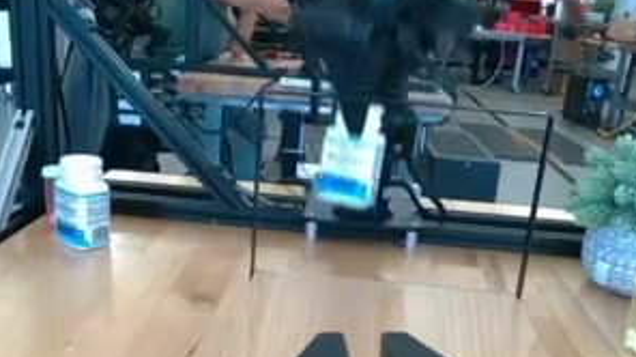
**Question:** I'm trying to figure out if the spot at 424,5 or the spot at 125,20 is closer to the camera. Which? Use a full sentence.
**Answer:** The spot at 424,5 and the spot at 125,20 differ in depth, and the closer of them is the spot at 424,5.

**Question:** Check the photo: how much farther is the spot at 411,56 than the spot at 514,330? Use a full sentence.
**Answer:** The camera's distance to the spot at 411,56 is greater than its distance to the spot at 514,330 by 0.127 metres.

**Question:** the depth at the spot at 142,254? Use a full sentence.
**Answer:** In this image, the depth of the spot at 142,254 is roughly 0.668 metres.

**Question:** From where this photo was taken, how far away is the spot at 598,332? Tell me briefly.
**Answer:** The camera depth at the spot at 598,332 is 0.576 metres.

